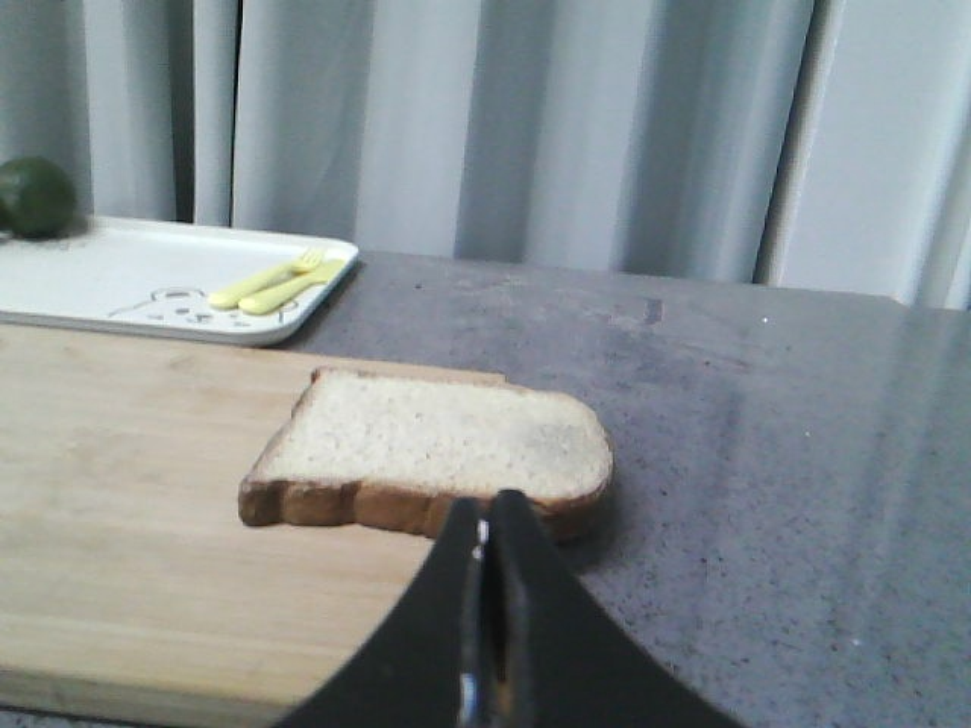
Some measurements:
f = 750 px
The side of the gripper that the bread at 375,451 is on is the left.
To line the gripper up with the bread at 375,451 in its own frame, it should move 4.6 cm to the left and 7.3 cm down.
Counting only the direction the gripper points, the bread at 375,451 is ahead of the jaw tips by 16.6 cm.
